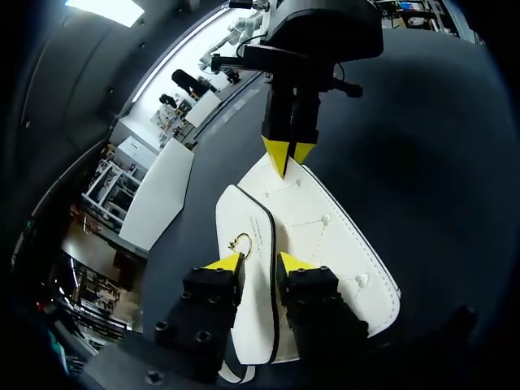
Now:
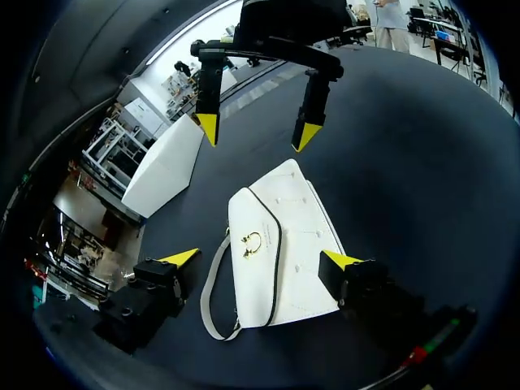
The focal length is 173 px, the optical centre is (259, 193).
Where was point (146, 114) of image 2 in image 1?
[140, 152]
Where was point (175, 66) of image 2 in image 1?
[161, 99]
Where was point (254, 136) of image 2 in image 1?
[241, 141]
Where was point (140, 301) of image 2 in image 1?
on the gripper
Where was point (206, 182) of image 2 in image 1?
[199, 199]
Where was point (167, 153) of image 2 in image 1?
[156, 177]
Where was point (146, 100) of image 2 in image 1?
[138, 137]
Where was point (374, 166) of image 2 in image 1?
[374, 128]
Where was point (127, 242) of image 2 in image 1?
[143, 280]
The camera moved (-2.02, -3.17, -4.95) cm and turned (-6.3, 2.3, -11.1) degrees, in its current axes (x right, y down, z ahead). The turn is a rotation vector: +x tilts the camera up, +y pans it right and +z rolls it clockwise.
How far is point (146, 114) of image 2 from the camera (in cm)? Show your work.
Same point in image 1: (140, 152)
Lens distortion: too large to triangulate
Estimated depth ≈ 371.1 cm
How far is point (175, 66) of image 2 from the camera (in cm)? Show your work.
Same point in image 1: (161, 99)
Lens distortion: too large to triangulate
Estimated depth ≈ 337.6 cm
